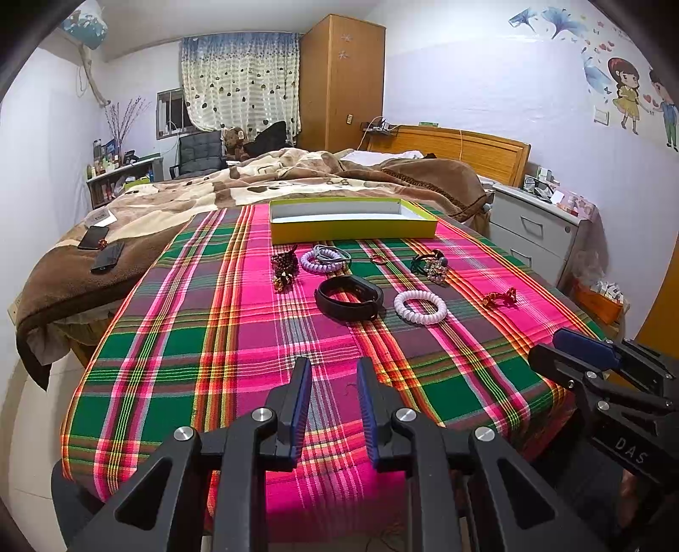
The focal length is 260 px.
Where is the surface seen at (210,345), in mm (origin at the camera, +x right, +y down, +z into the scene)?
(-106, 40, 199)

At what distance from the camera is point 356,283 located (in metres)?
0.26

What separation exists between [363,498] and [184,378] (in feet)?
0.48

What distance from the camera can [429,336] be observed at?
0.721ft

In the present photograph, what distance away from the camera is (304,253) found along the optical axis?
332 mm

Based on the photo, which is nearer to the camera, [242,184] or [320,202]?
[320,202]

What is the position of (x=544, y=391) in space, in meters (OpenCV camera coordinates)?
(0.176, 0.080, 0.158)

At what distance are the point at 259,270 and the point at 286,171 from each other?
42.11 inches

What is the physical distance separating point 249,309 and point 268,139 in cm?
267.3

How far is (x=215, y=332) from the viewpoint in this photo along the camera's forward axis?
212 mm

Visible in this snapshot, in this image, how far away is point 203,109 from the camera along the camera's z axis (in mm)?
1866

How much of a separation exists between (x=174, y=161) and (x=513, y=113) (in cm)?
290.1

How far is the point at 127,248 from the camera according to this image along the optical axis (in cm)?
51.3

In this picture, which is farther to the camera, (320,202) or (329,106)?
(329,106)

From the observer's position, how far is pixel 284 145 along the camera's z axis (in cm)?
240.2

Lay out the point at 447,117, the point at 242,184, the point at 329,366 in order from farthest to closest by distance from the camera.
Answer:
the point at 447,117
the point at 242,184
the point at 329,366

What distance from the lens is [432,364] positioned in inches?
7.55
